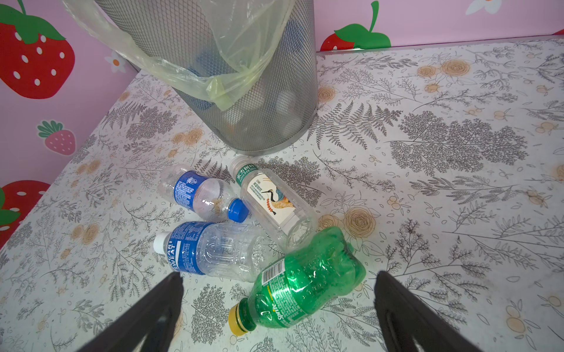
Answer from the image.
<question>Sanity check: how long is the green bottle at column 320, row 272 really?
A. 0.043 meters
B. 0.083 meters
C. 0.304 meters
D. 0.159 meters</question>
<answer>D</answer>
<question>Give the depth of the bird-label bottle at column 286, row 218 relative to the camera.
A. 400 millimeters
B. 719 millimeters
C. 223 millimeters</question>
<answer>C</answer>
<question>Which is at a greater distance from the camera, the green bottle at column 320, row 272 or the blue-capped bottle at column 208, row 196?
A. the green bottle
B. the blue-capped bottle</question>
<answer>B</answer>
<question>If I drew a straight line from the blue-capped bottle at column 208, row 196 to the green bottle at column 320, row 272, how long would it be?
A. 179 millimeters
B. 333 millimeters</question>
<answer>A</answer>
